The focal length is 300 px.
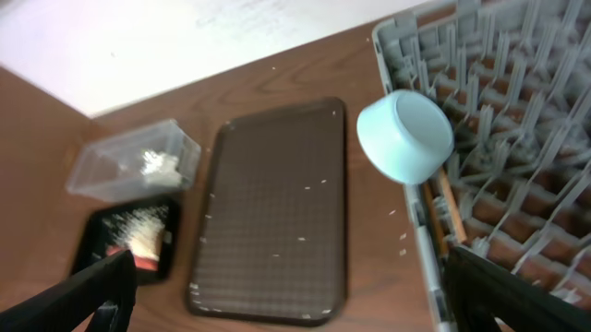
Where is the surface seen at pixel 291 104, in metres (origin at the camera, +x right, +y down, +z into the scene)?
(-0.003, -0.129, 0.644)

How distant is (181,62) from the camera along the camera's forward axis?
2.590 ft

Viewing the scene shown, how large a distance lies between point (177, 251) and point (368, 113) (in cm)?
47.0

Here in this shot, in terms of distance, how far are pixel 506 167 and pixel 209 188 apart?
0.524 meters

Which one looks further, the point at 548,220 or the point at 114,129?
the point at 114,129

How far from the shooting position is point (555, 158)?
378 millimetres

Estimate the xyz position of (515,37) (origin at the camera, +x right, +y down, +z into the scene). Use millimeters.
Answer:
(350, -200, 465)

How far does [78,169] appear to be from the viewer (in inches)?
28.95

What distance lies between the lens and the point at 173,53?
76.6 centimetres

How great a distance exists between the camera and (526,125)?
391mm

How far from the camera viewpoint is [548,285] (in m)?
0.338

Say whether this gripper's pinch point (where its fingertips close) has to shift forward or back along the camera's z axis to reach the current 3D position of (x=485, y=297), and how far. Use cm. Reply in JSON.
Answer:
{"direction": "back", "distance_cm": 2.3}

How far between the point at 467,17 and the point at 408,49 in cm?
9.7

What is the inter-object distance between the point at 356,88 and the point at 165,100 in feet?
1.900

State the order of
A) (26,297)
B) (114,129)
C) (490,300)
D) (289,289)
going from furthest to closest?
(114,129), (26,297), (289,289), (490,300)

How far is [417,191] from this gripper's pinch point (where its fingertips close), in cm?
32.0

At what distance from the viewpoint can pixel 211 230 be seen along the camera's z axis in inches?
23.09

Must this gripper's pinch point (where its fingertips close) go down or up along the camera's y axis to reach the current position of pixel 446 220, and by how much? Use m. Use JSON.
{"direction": "down", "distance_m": 0.041}

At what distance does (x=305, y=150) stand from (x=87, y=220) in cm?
60.6

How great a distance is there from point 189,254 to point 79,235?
0.397m

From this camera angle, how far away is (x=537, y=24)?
452 millimetres

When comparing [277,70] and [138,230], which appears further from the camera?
[277,70]

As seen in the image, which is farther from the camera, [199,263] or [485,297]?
[199,263]

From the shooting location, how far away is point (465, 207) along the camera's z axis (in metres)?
0.400

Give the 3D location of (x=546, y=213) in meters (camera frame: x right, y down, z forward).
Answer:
(0.309, 0.060, 0.362)

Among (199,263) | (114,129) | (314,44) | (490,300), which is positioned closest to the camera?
(490,300)

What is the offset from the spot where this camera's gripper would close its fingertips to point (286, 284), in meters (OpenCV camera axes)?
(-0.009, 0.155, 0.377)
